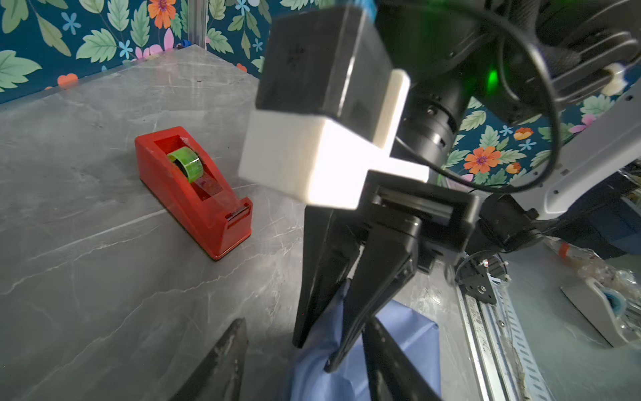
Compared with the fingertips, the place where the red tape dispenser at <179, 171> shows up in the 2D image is higher.
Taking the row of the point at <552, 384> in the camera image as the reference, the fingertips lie above it.
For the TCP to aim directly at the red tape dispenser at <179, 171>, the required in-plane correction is 141mm left and 3mm up.
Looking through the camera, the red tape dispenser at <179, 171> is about 251mm away.
